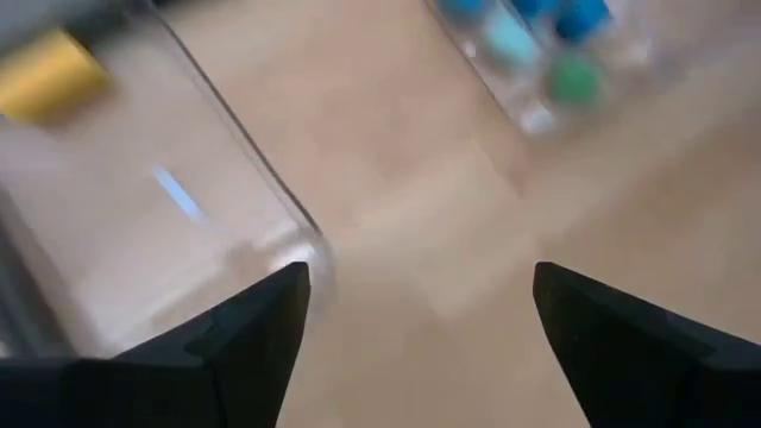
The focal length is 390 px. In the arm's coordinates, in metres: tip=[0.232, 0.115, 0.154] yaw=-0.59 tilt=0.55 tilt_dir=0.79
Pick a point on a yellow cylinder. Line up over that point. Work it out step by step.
Yellow cylinder: pixel (54, 76)
Spot straight below the gripper: (371, 290)
Offset right in the picture ~ -0.201 m
Offset up in the picture ~ 0.130 m
Picture right, in the arm's axes = (cos(yaw), sin(yaw)) = (cos(-0.59), sin(-0.59)) = (0.831, -0.556)
Picture up, in the arm's axes = (-sin(yaw), cos(yaw)) = (0.556, 0.831)
Move = offset right * picture right + offset up * picture up = -0.201 * (0.831, -0.556) + 0.130 * (0.556, 0.831) = (-0.095, 0.220) m
Target = tip + move = (0.232, 0.115) + (-0.095, 0.220) = (0.137, 0.335) m
Distance to move = sqrt((-0.095)**2 + 0.220**2) = 0.240 m
Already lined up (within 0.02 m)? 0.240 >= 0.02, so no
